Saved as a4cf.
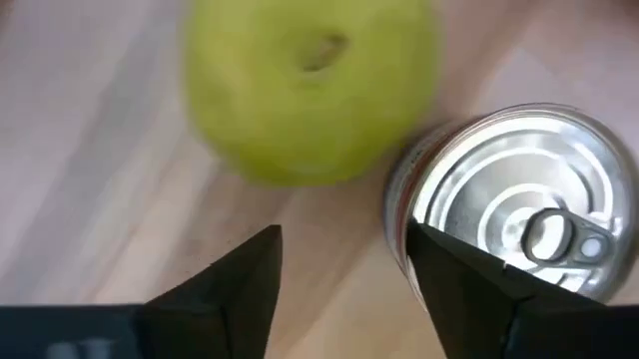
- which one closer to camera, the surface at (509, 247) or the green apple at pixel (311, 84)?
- The green apple at pixel (311, 84)
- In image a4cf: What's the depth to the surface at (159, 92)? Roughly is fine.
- Approx. 127 mm
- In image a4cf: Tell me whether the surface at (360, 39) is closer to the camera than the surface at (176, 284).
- Yes
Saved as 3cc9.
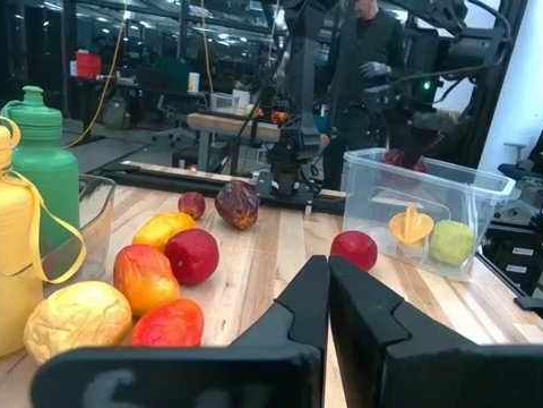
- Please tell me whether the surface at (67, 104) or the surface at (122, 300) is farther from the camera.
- The surface at (67, 104)
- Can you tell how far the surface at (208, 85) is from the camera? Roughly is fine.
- Approx. 4440 mm
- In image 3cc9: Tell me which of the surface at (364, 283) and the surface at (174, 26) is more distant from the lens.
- The surface at (174, 26)
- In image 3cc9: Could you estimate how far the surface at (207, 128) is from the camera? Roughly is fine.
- Approx. 2087 mm
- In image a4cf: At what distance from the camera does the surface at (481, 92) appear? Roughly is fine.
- Approx. 138 mm
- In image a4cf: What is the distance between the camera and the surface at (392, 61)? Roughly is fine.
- Approx. 72 mm
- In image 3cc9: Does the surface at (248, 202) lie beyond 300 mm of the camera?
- Yes
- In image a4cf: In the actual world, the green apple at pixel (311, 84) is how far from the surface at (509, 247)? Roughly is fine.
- Approx. 84 mm
